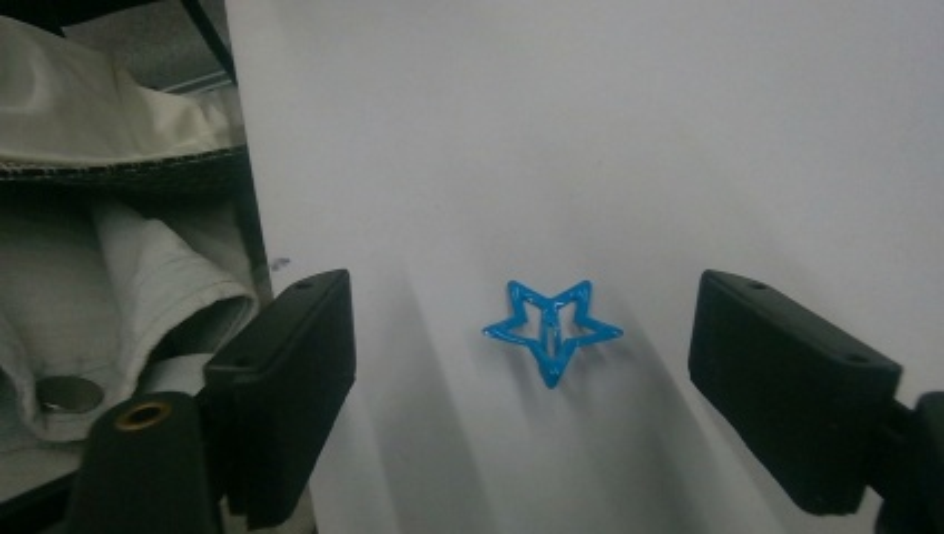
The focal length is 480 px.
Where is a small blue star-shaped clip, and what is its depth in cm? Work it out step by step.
Position in the image: (553, 350)
Edge pixels: (515, 280), (573, 353)
Span in the image = sqrt((573 - 515)^2 + (353 - 280)^2) = 93 px
Actual span ≈ 2.4 cm
Distance from the camera = focal length * actual span / span in the image = 480 * 2.4 / 93 = 12.4 cm
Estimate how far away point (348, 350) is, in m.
0.09
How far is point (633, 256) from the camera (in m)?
0.12
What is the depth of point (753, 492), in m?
0.10
